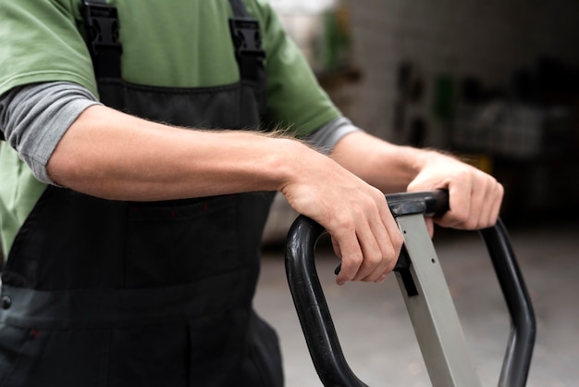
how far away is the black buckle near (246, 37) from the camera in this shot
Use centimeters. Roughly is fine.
151 centimeters.

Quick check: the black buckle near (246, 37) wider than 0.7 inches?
Yes.

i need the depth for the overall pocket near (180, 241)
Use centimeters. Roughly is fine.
145 centimeters.

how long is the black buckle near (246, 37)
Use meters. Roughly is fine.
0.06 meters.

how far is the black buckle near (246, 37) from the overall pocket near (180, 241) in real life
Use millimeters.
299 millimeters.

